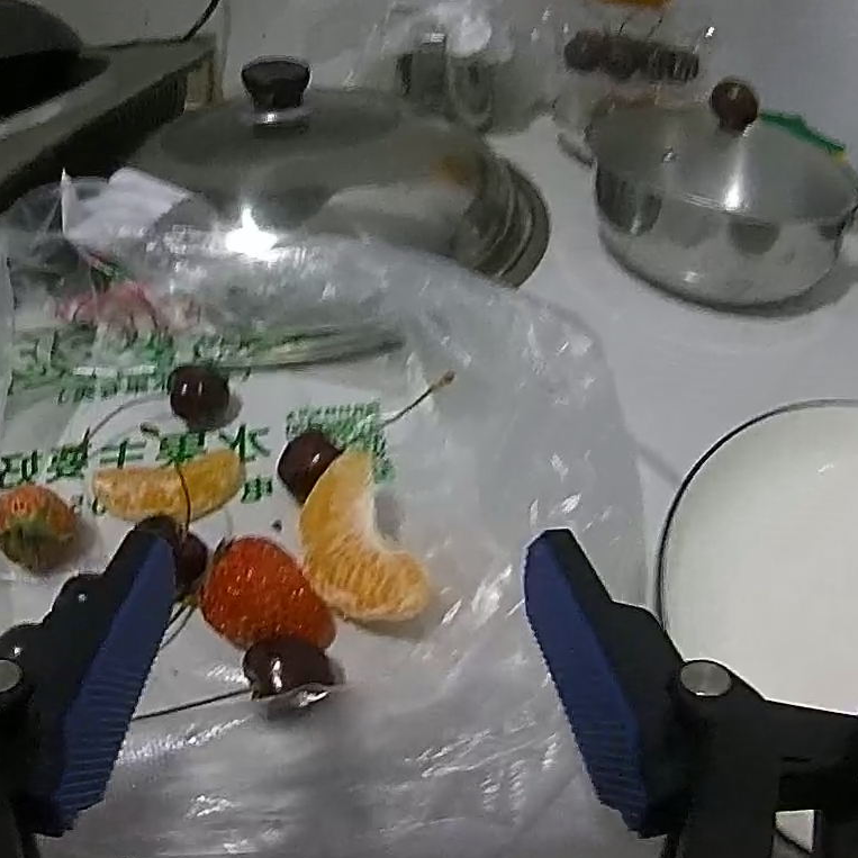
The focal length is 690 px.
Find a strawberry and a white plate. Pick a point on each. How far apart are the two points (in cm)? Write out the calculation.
Strawberry: pixel (254, 594), depth ≈ 19.7 cm
White plate: pixel (848, 553), depth ≈ 19.8 cm
Offset in the image plane ≈ 21.0 cm
Depth offset = 19.8 - 19.7 = 0.1 cm
Distance = √(offset in the image plane² + depth offset²) = √(21.0² + 0.1²) = 21.0 cm
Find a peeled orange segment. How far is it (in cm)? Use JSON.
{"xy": [360, 574], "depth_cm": 20.0}
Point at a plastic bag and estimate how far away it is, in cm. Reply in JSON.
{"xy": [242, 842], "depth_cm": 15.3}
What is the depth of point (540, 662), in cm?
16.7
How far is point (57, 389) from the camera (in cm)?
31.7
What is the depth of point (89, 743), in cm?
7.1
